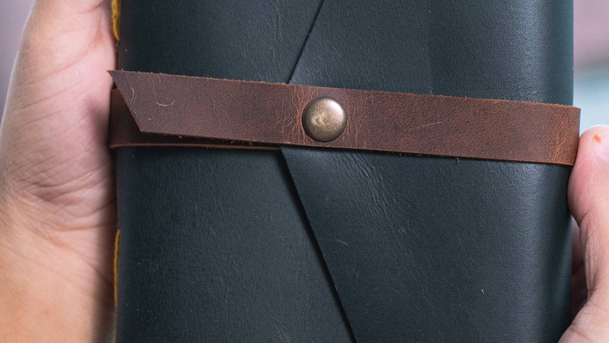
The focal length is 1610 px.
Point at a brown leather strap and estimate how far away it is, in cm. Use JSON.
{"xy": [361, 132], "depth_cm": 46.5}
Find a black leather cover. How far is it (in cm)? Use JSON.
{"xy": [346, 231], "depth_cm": 46.9}
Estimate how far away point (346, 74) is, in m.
0.47
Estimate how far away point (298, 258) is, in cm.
47.3
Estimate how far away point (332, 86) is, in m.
0.47
